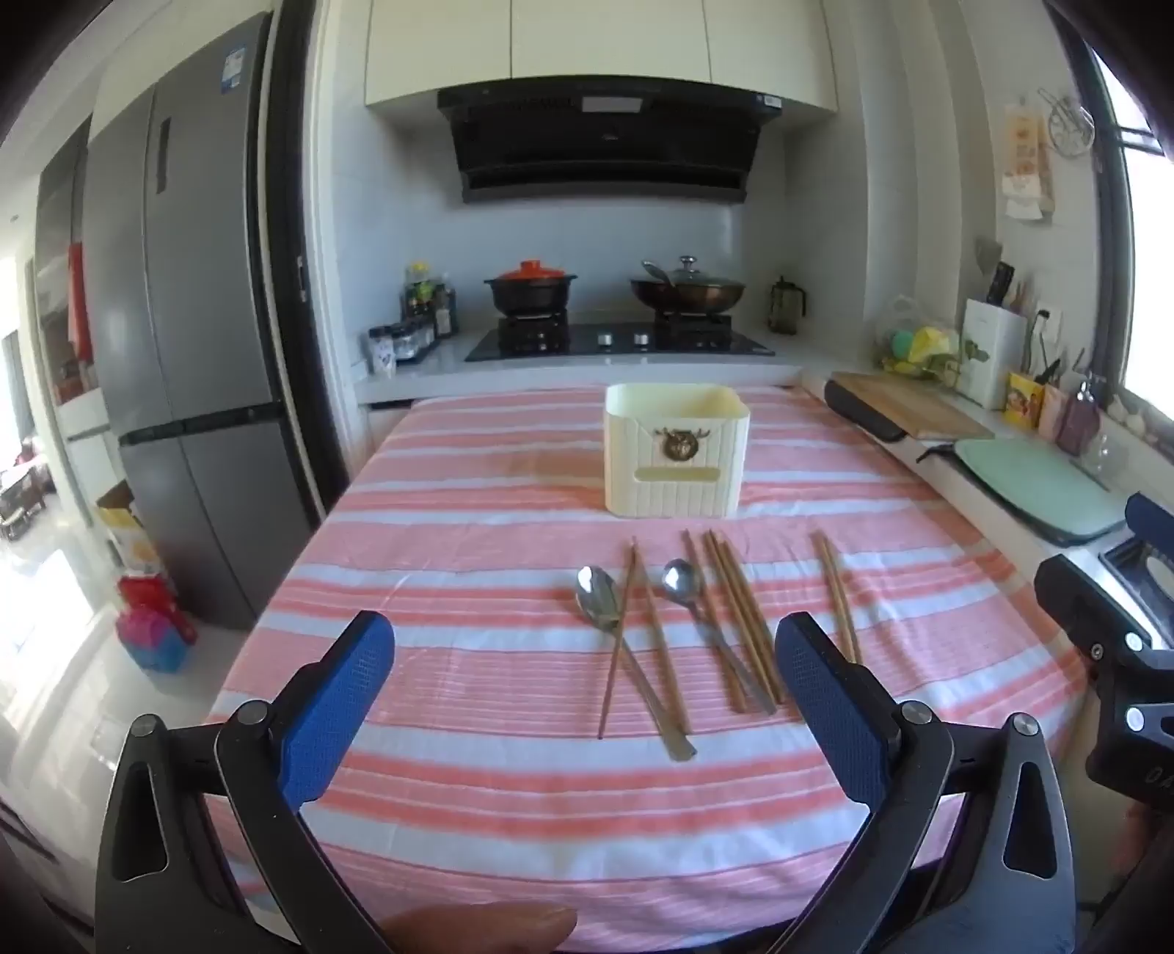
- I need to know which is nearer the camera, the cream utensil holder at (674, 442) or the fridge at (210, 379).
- The cream utensil holder is the nearer one.
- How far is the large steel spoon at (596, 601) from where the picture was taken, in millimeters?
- Around 388 millimeters.
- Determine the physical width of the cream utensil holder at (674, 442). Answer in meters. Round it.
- About 0.16 meters.
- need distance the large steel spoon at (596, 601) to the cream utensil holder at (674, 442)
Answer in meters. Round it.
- Somewhere around 0.19 meters.
